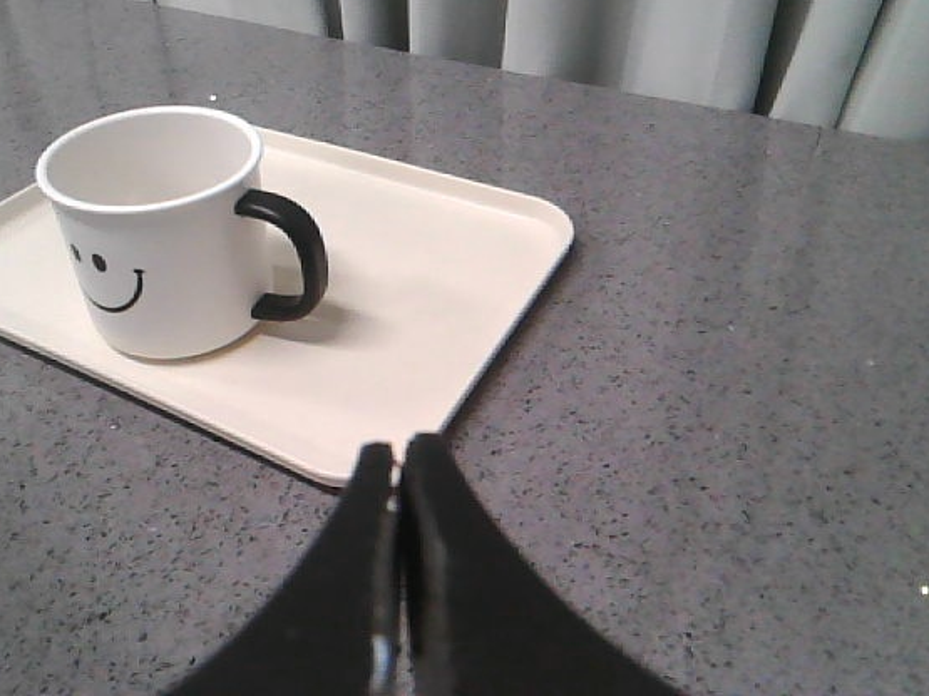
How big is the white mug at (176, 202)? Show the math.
Real size ≈ 11.8 cm
Edge pixels: (139, 109), (232, 340)
Size in the image = √((232 - 139)² + (340 - 109)²) = 249 px
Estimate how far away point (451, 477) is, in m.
0.100
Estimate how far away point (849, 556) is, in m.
0.294
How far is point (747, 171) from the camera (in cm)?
51.0
